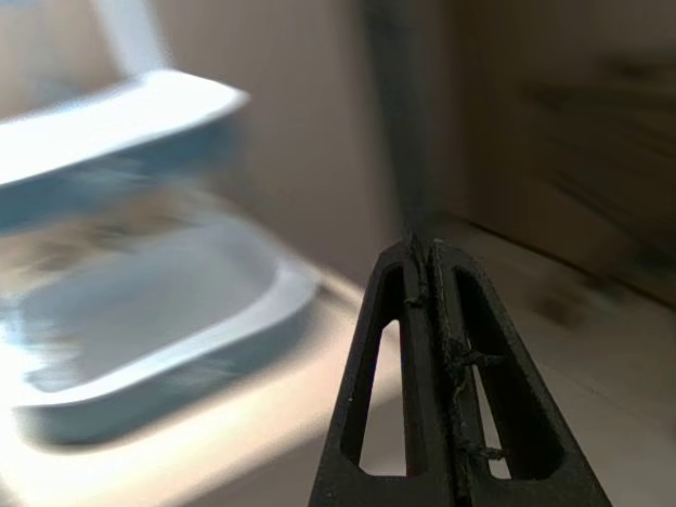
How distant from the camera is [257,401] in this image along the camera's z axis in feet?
2.345

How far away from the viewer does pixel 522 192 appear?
2544 mm

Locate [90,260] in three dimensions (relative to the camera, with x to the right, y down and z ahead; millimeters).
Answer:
(-343, 11, 993)

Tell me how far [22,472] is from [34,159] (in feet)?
1.015

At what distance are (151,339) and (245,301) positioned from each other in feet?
0.408

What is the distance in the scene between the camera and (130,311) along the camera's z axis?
937 millimetres

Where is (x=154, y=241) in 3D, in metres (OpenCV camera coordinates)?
(-0.259, -0.017, 1.011)

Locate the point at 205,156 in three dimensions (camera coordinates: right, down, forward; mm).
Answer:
(-141, -102, 764)

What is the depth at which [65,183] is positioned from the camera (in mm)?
709

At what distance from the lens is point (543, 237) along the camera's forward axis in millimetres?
2519

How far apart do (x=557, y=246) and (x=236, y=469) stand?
6.681 ft

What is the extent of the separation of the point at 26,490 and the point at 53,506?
4.3 centimetres

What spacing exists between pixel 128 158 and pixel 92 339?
0.260 metres

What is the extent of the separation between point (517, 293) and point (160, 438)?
190.1 centimetres

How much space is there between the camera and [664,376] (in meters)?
1.983

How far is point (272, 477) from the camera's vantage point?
25.15 inches

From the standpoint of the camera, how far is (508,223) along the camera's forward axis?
8.809 ft

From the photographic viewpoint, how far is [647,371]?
2010 millimetres
